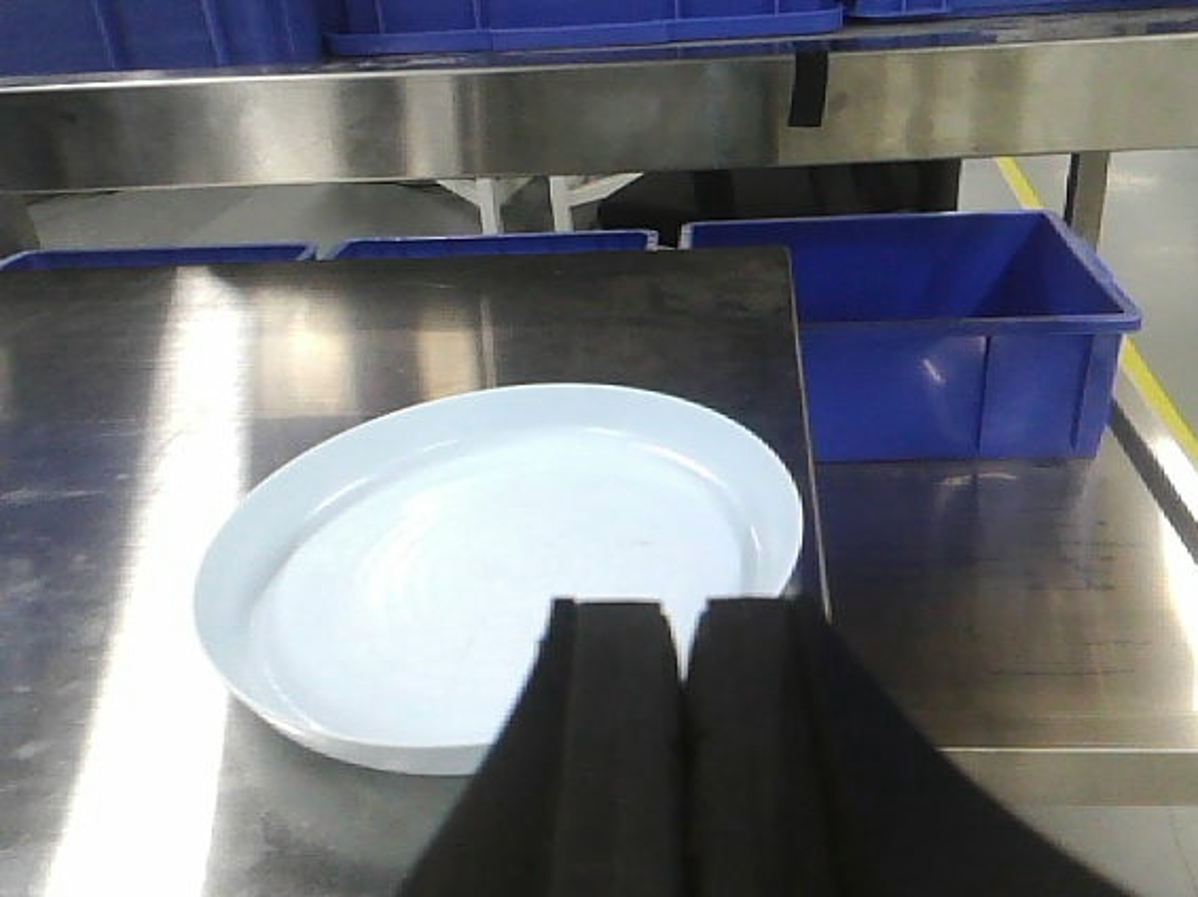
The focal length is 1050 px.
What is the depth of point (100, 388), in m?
0.49
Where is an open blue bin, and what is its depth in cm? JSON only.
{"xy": [953, 339], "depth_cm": 104.9}
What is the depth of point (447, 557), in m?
0.35
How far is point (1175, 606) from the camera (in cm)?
89.1
